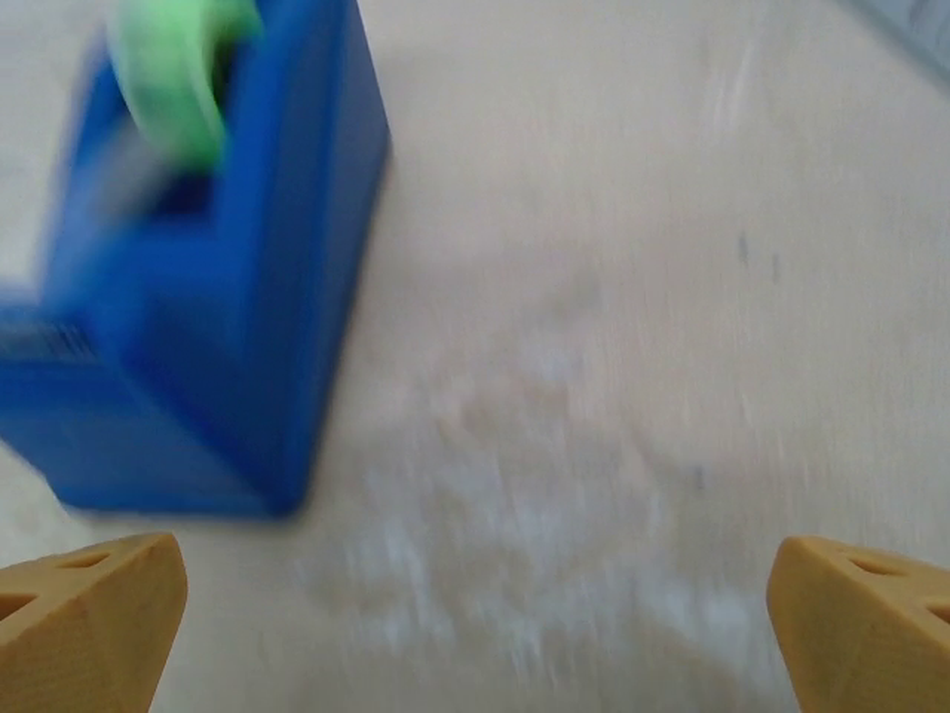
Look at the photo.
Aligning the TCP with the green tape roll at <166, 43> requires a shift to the left.
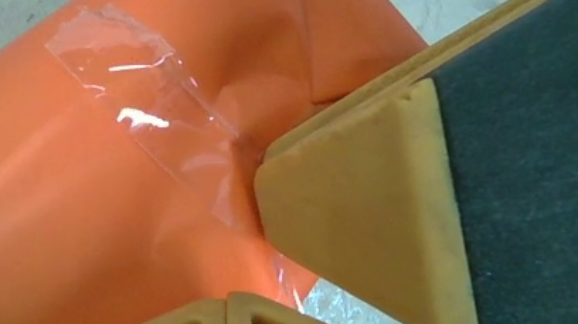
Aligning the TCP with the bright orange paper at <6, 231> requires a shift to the left.
